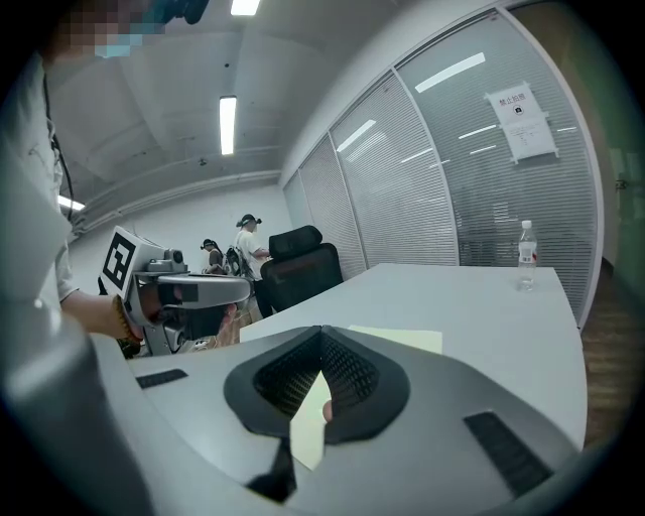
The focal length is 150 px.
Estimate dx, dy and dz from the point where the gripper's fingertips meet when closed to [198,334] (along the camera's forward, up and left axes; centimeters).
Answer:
(3.9, -4.6, 15.1)

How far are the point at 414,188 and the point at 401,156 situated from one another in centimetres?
30.7

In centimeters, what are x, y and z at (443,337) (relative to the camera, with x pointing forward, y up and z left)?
(29.8, -20.7, -30.2)

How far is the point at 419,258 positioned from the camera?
1.265 metres

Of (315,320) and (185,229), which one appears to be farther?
(185,229)

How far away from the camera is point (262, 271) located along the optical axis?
0.835m

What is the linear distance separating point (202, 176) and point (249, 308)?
9.915ft

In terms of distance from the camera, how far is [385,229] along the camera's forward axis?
1501 millimetres

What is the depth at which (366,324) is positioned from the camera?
1.539 feet

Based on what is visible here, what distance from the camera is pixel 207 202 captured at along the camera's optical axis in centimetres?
279.7

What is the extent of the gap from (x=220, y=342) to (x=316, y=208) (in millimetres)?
2498

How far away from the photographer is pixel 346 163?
5.427 feet

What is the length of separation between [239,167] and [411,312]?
402.2 cm

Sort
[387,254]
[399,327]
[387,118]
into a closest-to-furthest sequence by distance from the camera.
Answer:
[399,327] < [387,118] < [387,254]

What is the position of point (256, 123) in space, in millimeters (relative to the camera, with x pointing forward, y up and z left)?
(2169, 2451, 1255)

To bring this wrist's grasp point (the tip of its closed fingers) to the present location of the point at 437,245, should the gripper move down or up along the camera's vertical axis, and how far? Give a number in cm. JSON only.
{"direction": "up", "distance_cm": 13.4}

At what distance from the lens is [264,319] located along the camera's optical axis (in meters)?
0.663

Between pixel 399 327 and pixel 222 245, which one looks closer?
pixel 399 327

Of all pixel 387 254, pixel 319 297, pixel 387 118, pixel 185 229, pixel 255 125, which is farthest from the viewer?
pixel 185 229

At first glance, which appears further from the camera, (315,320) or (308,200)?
(308,200)

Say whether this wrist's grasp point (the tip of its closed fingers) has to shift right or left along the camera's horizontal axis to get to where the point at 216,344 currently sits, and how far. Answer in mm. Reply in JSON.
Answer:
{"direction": "left", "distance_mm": 1455}

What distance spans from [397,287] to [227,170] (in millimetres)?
3918

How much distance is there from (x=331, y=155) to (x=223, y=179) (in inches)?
90.98

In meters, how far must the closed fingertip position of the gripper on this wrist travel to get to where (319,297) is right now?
0.689

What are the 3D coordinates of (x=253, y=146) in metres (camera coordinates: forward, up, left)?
(2.728, 2.362, 1.534)

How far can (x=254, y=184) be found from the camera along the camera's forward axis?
3305 mm

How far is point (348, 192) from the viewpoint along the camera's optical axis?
1.773 metres
